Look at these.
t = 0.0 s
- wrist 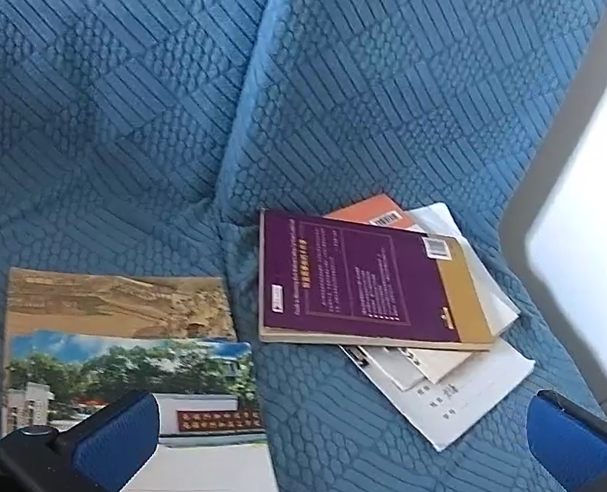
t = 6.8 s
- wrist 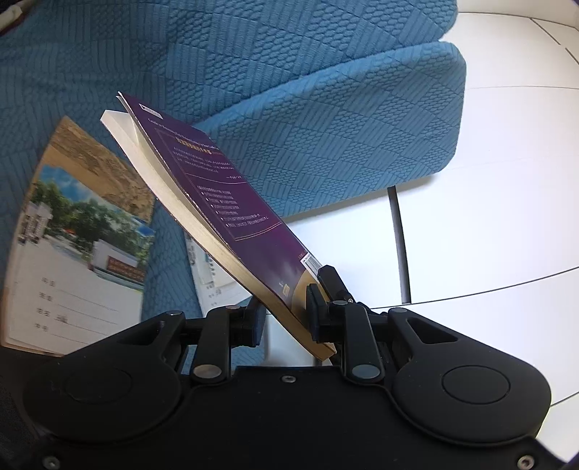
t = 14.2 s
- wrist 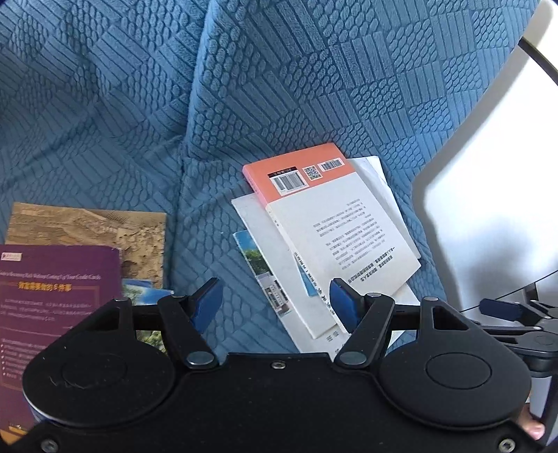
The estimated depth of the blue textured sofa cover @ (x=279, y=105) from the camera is 272 mm.
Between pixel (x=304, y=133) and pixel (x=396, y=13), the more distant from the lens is pixel (x=304, y=133).
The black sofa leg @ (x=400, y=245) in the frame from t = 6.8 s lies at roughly 676 mm from the camera.
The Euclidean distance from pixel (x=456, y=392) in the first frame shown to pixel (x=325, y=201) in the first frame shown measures 250 mm.
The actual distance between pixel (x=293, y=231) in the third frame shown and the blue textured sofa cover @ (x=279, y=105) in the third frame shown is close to 142 mm.
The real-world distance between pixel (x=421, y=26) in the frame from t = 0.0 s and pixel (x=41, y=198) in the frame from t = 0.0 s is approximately 397 mm.
